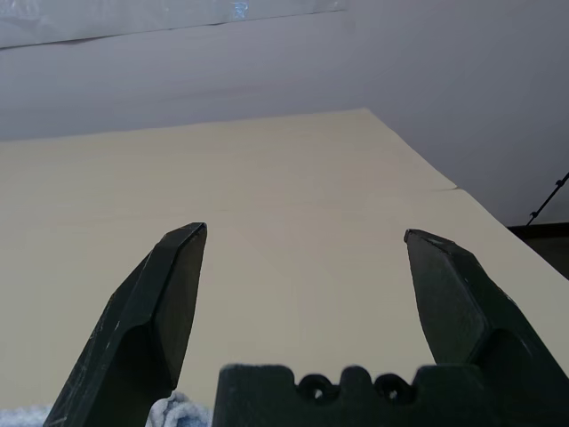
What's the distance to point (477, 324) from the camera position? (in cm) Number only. 8
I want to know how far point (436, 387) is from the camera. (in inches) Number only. 2
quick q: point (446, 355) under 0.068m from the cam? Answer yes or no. no
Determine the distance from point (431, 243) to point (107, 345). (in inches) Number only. 4
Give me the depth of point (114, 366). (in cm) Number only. 6
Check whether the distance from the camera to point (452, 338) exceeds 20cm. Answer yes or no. no
